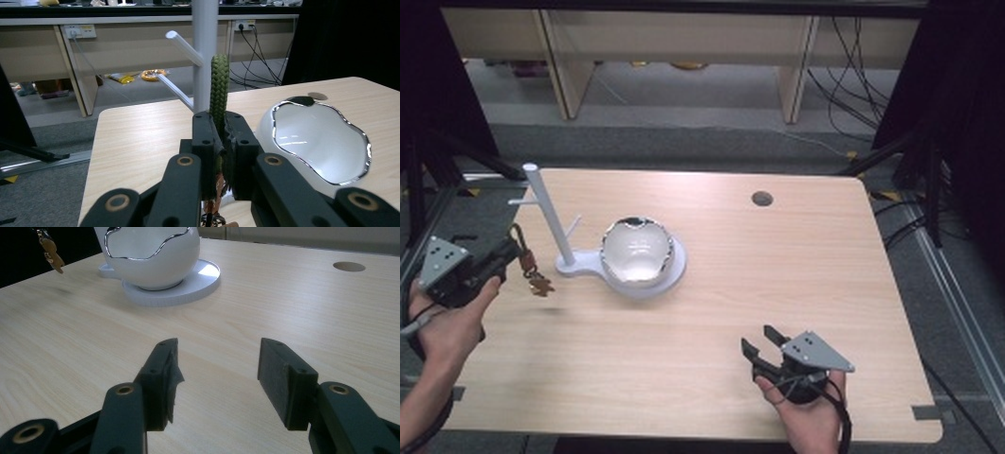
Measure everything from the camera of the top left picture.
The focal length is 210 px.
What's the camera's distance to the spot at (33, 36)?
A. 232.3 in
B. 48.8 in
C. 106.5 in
B.
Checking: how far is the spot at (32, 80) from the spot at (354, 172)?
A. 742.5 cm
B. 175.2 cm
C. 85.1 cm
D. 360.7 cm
B.
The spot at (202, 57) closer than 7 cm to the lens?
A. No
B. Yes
A.
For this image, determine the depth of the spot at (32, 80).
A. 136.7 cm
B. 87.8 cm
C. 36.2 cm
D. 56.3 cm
A.
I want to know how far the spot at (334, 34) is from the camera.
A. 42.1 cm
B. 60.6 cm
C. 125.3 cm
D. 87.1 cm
C.
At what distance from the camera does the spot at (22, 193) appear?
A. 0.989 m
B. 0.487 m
A.
